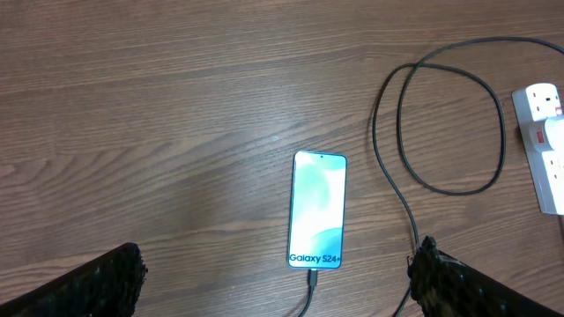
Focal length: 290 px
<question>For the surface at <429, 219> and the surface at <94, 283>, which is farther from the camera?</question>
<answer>The surface at <429, 219>.</answer>
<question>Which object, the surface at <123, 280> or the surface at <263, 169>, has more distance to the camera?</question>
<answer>The surface at <263, 169>.</answer>
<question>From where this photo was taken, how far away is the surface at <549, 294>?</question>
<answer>0.450 metres.</answer>
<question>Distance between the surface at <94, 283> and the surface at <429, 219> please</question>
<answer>0.450 metres.</answer>
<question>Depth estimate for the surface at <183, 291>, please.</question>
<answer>0.367 metres.</answer>
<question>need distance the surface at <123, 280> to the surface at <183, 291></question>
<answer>0.322 metres.</answer>
